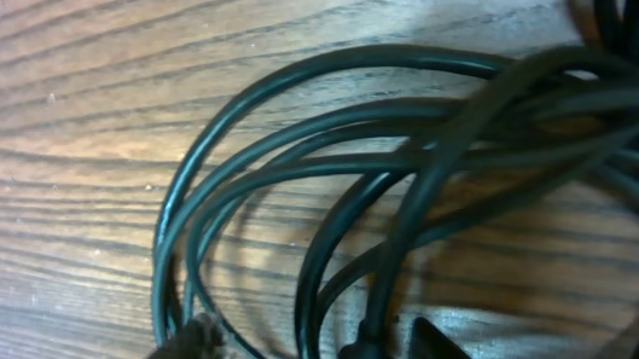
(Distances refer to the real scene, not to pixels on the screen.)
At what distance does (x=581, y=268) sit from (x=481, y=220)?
2.7cm

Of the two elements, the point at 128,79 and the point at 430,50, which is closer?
the point at 430,50

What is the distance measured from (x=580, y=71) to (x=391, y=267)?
5.6 cm

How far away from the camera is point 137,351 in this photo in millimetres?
148

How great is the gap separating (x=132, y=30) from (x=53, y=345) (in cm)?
13.8

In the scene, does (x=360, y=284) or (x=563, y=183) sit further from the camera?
(x=360, y=284)

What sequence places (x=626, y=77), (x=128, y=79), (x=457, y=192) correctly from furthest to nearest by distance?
(x=128, y=79)
(x=457, y=192)
(x=626, y=77)

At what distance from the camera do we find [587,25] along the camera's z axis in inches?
3.20

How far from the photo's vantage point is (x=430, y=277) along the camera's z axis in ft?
0.340

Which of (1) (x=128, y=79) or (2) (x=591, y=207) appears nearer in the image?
(2) (x=591, y=207)

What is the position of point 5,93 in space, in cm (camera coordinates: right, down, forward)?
(-11.2, -3.1, 14.0)

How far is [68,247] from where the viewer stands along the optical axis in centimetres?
14.8

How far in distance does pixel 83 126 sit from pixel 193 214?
5.0 centimetres

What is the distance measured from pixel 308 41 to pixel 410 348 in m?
0.079

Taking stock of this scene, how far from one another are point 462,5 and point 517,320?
3.08 inches

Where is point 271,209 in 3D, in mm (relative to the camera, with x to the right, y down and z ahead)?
(-14, 9, 115)

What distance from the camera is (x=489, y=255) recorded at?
0.320 ft

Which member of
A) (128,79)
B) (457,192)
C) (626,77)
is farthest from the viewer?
(128,79)

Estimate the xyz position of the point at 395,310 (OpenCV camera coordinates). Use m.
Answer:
(0.021, 0.037, 0.109)

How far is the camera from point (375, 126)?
9.8 centimetres

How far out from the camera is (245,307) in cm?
12.7

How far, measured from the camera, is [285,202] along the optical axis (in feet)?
0.371

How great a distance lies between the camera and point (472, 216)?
9.2cm
